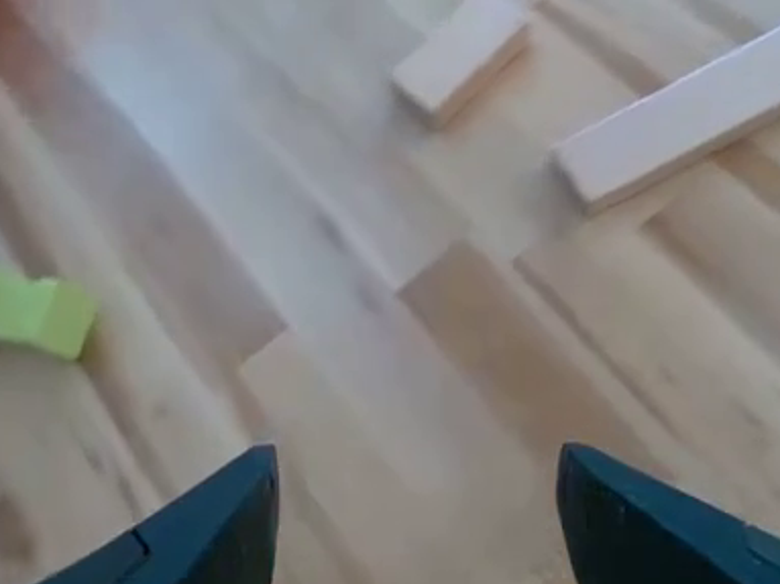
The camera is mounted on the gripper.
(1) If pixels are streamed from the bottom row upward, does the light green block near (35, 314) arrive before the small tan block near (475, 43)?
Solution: yes
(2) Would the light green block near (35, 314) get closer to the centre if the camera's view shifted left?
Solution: yes
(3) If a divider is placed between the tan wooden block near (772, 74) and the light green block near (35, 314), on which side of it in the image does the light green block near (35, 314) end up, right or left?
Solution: left
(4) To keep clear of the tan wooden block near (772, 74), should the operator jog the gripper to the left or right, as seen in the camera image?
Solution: left
